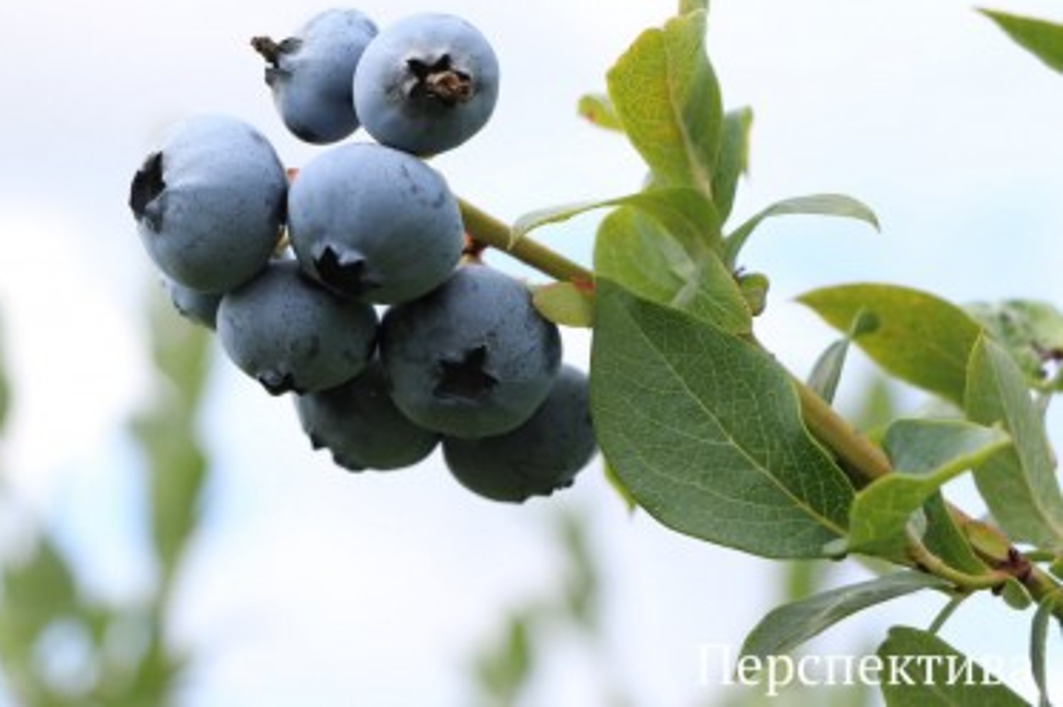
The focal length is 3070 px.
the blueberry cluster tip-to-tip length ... 47mm.
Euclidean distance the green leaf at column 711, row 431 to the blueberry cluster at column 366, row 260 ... 34mm.
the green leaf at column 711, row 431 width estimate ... 17mm.
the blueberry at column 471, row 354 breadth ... 15mm.
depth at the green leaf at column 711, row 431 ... 270mm.
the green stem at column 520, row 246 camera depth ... 276mm.
